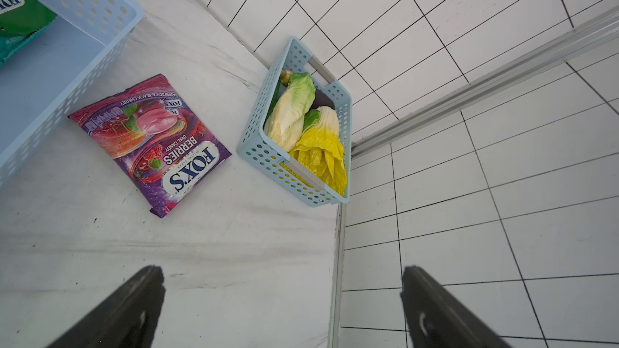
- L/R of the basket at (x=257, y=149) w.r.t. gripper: Left
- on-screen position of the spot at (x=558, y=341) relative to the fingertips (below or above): Below
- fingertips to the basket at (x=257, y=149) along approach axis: 284 millimeters
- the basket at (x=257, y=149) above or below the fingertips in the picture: Above
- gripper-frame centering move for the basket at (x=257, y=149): Left by 44 millimeters; down by 104 millimeters
